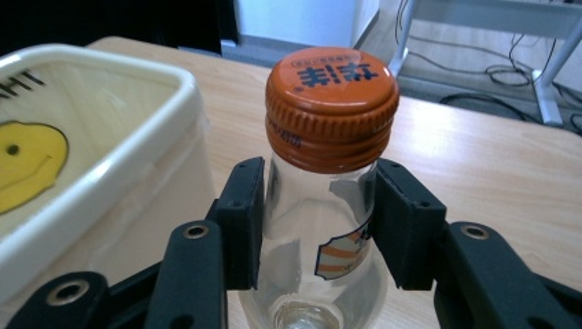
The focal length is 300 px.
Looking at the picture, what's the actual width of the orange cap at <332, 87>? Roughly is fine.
approx. 29 millimetres
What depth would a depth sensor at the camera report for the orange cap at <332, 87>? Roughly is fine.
approx. 68 millimetres
